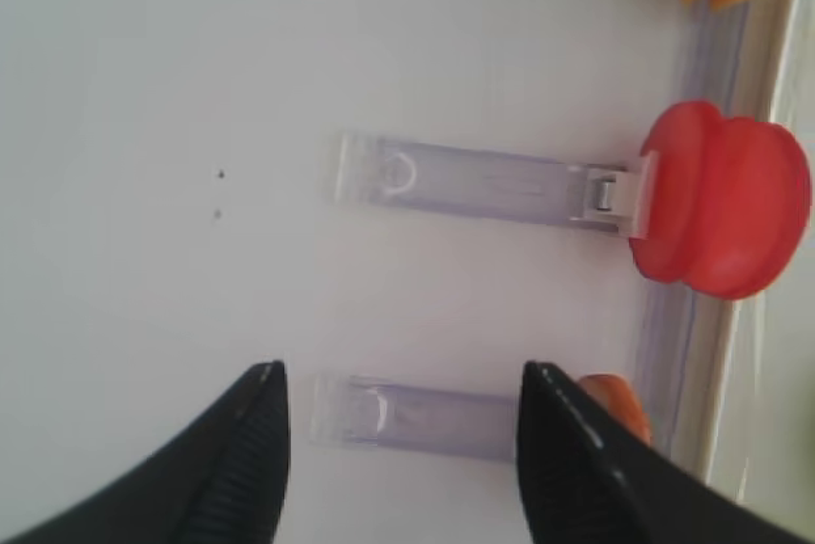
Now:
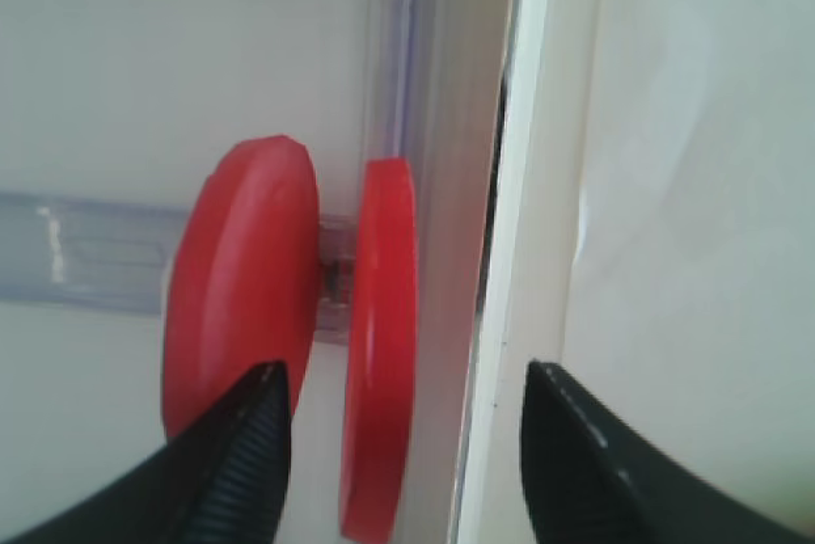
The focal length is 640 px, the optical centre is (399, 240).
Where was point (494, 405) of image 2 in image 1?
hidden
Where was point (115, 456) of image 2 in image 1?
[490, 317]
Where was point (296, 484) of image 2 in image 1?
[605, 335]
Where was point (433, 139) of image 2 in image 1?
hidden
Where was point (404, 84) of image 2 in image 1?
[694, 91]
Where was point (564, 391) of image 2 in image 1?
on the gripper
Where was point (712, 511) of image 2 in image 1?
on the gripper
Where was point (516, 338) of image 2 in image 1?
hidden
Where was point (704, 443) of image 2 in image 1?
out of view
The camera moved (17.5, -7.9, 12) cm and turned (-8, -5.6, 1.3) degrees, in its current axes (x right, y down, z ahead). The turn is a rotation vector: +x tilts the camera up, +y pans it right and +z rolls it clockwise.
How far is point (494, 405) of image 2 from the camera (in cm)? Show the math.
Same point in image 1: hidden, so can't triangulate
Depth ~ 19.4 cm
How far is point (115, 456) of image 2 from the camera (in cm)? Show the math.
Same point in image 1: (490, 317)
Lens distortion: small
With the camera's turn undone = (490, 317) rotated by (8, 5.6, -1.3) degrees = (555, 225)
Parallax in x = 555 - 115 = 440 px
Pixels from centre = 555 - 399 = 156 px
Depth = (focal length * move right - pixels from centre * move ahead) / parallax = (640 * 17.5 - 156 * 12) / 440 = (11200 - 1872) / 440 = 9328 / 440 = 21.2 cm
